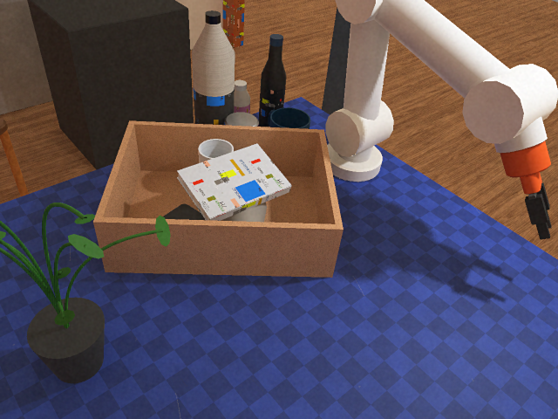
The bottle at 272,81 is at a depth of 1137 millimetres.
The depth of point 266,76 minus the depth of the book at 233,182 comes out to 249 millimetres.
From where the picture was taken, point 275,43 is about 1092 millimetres away.
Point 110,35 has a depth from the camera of 1887 millimetres.
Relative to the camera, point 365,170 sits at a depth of 1083 millimetres.
